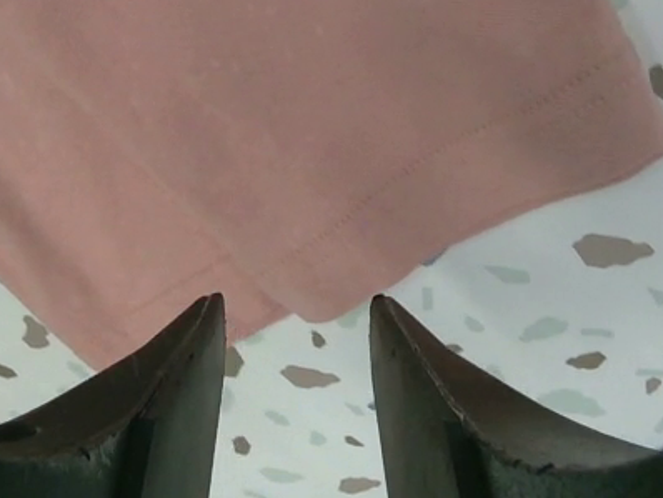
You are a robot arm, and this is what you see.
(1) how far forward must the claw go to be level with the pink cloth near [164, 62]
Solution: about 7.2 cm
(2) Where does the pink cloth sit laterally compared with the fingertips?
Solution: left by 3.7 cm
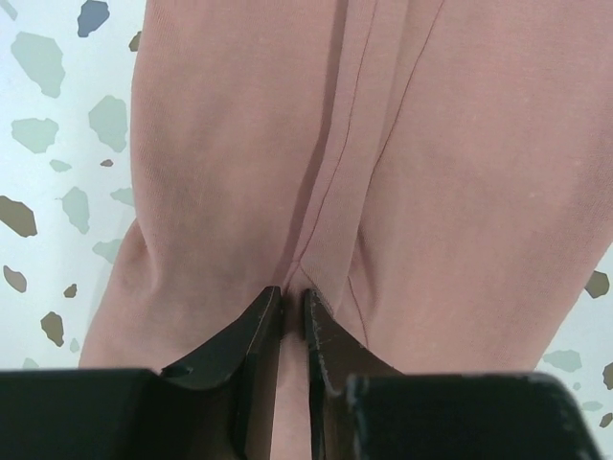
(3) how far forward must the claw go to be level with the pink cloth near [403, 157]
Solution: about 4.3 cm
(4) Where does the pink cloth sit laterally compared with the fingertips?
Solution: right by 4.6 cm
